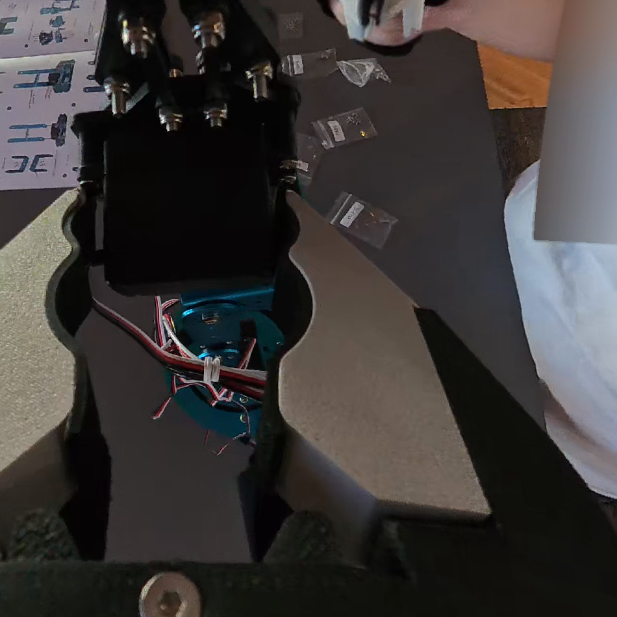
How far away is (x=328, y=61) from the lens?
1.984 ft

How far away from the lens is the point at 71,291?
0.308 feet

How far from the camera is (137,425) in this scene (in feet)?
1.563

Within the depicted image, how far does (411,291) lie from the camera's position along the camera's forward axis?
0.528m

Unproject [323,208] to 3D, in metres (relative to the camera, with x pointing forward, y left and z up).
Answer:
(0.550, -0.012, 0.105)

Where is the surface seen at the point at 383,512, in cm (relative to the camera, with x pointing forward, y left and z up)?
(6.9, -0.8, -2.4)

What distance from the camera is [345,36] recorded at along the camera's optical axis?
61.7cm

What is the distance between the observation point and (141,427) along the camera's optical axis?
476 mm

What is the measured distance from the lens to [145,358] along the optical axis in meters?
0.493

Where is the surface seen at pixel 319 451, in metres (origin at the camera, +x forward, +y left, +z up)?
(0.073, -0.001, -0.018)

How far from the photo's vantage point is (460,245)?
545 mm

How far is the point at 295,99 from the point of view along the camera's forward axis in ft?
0.390
